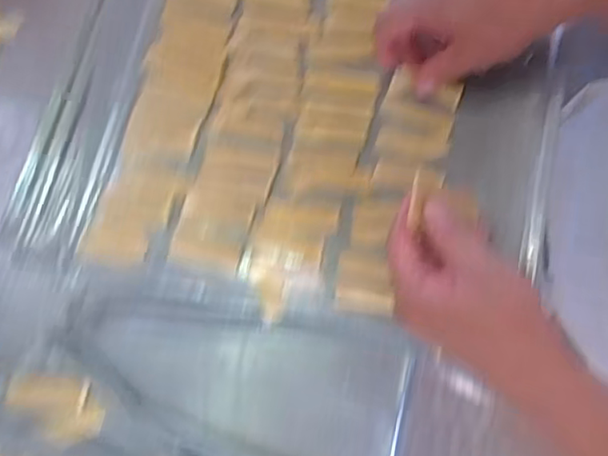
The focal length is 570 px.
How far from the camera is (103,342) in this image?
1.490 ft

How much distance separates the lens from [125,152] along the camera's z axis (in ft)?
1.452

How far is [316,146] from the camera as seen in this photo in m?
0.426

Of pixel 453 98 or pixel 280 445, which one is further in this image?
pixel 280 445

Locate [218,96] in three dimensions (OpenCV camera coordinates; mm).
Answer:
(-62, -101, 436)

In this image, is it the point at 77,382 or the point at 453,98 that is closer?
the point at 453,98

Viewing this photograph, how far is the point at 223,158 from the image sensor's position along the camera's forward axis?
433mm

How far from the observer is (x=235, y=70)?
1.435 ft

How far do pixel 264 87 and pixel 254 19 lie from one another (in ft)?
0.190

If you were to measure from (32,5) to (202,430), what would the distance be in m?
0.380

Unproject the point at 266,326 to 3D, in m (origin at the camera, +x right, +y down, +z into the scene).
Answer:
(-0.023, 0.067, 0.430)

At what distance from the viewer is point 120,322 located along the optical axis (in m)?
0.447

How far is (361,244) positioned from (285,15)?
0.190 metres

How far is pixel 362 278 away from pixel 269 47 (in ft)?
0.625

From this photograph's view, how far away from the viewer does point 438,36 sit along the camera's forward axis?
15.44 inches

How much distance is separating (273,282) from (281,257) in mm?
18

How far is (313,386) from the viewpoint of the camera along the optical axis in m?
0.440

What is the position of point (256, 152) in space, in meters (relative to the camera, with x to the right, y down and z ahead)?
(-0.033, -0.058, 0.431)

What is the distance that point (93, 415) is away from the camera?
45.8 centimetres

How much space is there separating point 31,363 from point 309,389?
20.2 centimetres
